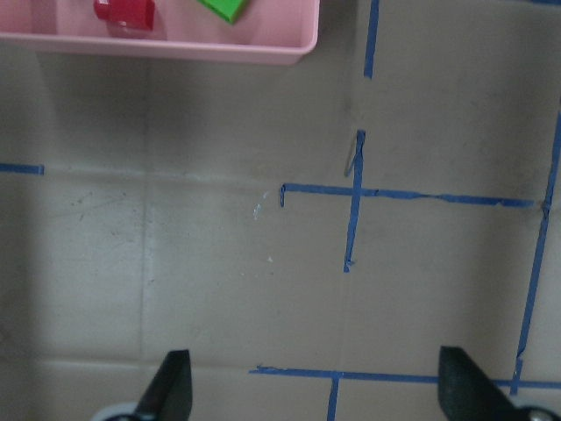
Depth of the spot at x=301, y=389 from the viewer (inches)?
21.0in
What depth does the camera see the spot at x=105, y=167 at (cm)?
47.8cm
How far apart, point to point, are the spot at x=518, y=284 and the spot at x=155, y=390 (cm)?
52.3cm
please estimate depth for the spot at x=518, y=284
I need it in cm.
51.5cm
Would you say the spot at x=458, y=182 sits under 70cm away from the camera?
yes
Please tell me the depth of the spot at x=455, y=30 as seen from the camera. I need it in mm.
460mm
